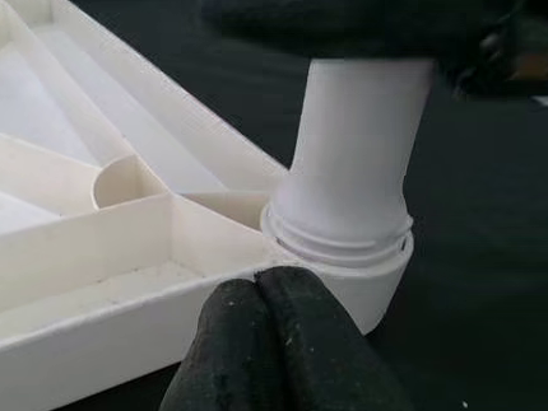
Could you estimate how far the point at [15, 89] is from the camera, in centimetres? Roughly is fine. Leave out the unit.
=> 36
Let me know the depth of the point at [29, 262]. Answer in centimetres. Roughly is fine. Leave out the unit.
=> 19
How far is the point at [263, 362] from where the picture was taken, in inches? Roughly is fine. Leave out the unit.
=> 3
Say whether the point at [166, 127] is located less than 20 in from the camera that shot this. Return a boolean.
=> True
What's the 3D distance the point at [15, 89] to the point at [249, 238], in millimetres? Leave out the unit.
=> 254
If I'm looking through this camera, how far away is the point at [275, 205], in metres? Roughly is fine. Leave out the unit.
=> 0.20
